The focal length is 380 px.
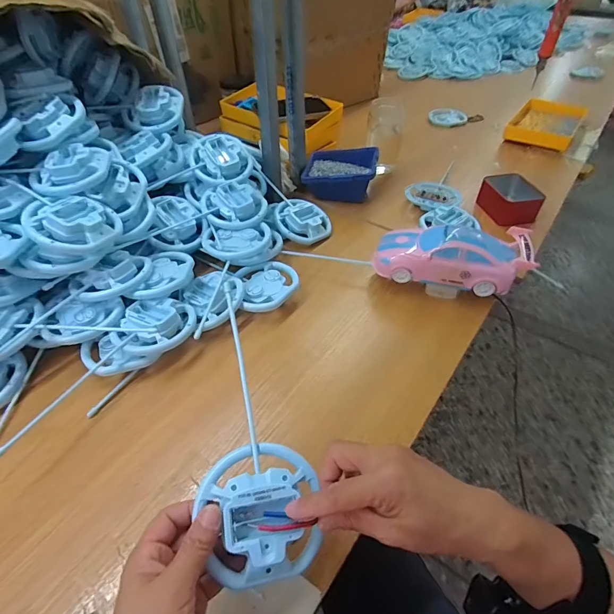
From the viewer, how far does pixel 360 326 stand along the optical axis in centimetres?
53.3

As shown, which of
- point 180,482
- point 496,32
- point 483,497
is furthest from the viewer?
point 496,32

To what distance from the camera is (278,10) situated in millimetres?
562

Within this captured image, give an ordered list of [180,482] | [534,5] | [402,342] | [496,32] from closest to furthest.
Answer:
[180,482]
[402,342]
[496,32]
[534,5]

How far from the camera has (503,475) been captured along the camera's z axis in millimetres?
1113

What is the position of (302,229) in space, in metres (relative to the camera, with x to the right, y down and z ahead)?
(-0.008, -0.133, 0.645)

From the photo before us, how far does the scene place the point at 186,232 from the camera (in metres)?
0.59

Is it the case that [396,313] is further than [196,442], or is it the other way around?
[396,313]

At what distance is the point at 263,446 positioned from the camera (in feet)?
1.05

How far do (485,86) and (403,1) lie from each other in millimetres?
902

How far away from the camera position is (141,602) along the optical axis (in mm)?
244

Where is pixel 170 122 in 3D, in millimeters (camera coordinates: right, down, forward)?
(-225, -304, 624)

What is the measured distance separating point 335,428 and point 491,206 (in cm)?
51.2

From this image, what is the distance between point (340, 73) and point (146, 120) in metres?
0.60

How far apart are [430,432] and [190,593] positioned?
1.08 m

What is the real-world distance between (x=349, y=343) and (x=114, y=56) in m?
0.60

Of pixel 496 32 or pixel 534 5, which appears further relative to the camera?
pixel 534 5

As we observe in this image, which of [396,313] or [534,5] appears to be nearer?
[396,313]

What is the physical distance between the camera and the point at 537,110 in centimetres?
95.1

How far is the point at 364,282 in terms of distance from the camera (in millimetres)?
591

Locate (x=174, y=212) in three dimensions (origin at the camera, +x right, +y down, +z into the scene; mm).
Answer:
(-207, -147, 590)

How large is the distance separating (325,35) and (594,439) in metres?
1.36

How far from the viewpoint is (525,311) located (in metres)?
1.47
